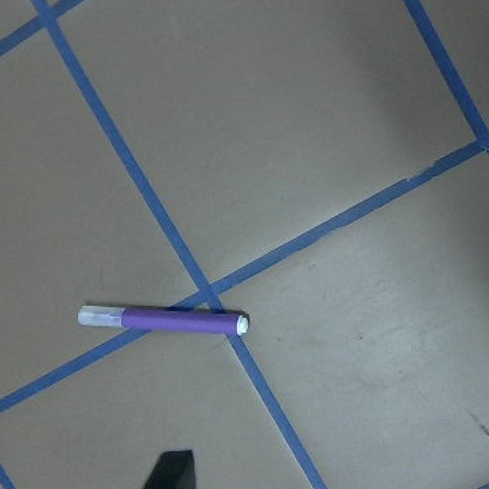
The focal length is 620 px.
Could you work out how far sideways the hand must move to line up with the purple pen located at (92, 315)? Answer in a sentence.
The lateral shift required before the jaws line up with the purple pen located at (92, 315) is 18.9 cm to the left.
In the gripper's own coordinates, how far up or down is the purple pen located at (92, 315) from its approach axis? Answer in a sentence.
The TCP, moving up or down in gripper coordinates to center on the purple pen located at (92, 315), needs to go 3.2 cm down.
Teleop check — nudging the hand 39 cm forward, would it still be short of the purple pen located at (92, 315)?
No.
